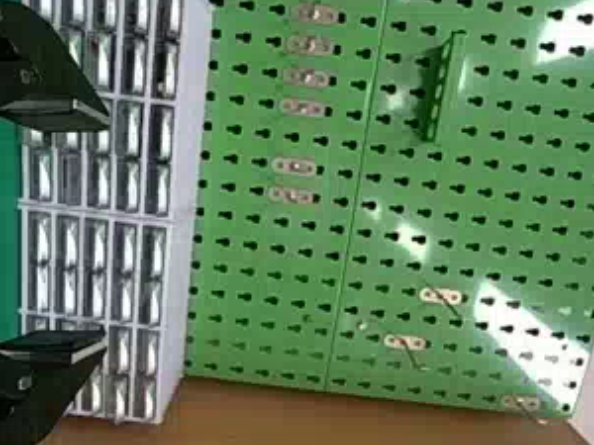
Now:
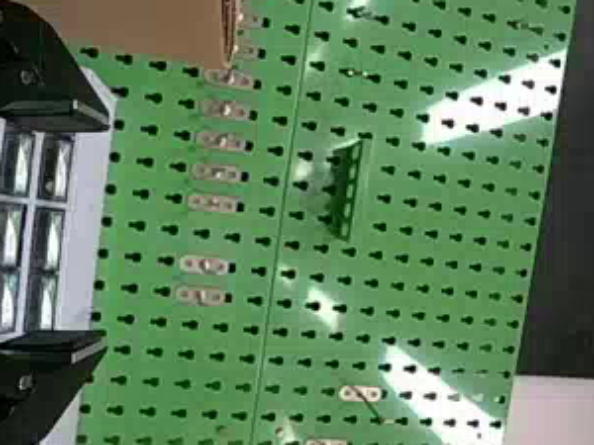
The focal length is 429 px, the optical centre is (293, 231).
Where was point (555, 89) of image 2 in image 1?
out of view
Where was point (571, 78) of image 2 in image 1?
out of view
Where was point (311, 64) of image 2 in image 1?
out of view
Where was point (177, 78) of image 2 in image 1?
out of view
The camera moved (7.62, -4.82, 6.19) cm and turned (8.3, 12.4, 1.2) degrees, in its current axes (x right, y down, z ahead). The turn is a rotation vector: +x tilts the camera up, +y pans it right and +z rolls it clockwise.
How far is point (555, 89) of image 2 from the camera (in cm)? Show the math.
Same point in image 1: out of view, so can't triangulate
Depth by eye ≈ 83.1 cm
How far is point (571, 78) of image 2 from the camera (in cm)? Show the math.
Same point in image 1: out of view, so can't triangulate
Depth by eye ≈ 85.0 cm
